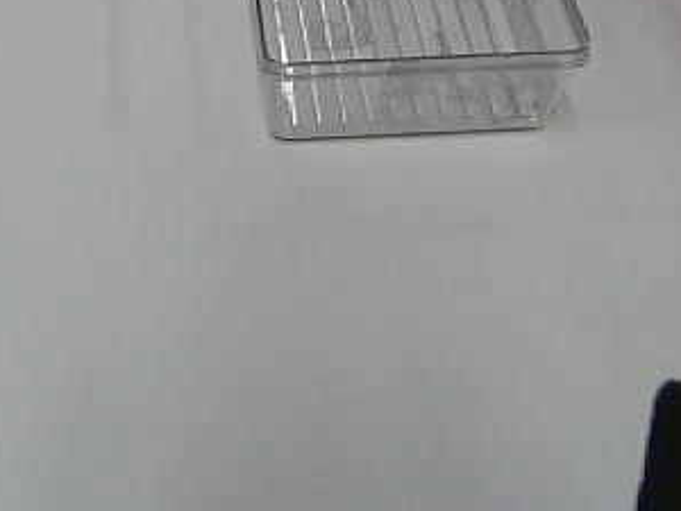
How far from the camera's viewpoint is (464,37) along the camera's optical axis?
1.738ft

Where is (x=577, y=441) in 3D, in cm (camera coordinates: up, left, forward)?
(-6.4, -8.1, 40.9)

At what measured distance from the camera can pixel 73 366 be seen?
0.40 meters

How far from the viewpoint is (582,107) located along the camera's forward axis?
1.670ft

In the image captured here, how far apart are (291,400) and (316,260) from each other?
0.211ft

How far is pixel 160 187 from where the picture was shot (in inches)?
18.04

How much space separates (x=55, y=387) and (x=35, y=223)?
7.6cm

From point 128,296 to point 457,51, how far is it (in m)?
0.20

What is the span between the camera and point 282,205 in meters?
0.46

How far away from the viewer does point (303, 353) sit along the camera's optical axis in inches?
16.44

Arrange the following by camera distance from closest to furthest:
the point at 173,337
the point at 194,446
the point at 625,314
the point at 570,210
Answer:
the point at 194,446
the point at 173,337
the point at 625,314
the point at 570,210

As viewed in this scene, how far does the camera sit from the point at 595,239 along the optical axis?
46.6cm

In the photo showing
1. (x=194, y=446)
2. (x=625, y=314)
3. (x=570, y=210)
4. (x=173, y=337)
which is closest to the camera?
(x=194, y=446)

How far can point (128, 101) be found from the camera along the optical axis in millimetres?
485

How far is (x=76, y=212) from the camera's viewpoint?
445 millimetres

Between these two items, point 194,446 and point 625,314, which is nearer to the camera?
point 194,446

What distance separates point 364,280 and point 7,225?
0.14m

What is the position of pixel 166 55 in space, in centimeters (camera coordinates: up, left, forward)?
(9.2, 7.9, 50.5)

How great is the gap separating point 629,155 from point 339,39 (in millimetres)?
137

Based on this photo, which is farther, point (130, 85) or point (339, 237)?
point (130, 85)

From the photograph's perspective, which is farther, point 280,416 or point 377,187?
point 377,187

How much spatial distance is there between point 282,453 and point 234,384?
0.03 meters

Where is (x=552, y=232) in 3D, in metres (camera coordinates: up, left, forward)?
(0.010, -0.084, 0.465)
